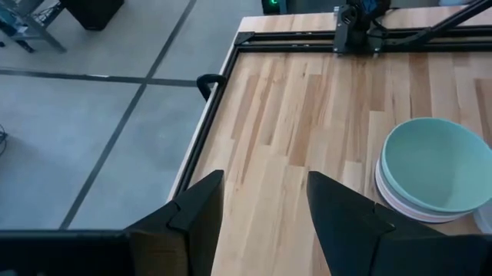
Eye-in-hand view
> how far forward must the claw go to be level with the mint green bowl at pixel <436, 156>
Estimated 291 millimeters.
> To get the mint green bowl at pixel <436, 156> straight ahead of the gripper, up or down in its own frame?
Move down.
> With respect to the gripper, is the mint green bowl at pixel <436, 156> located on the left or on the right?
Looks like right.
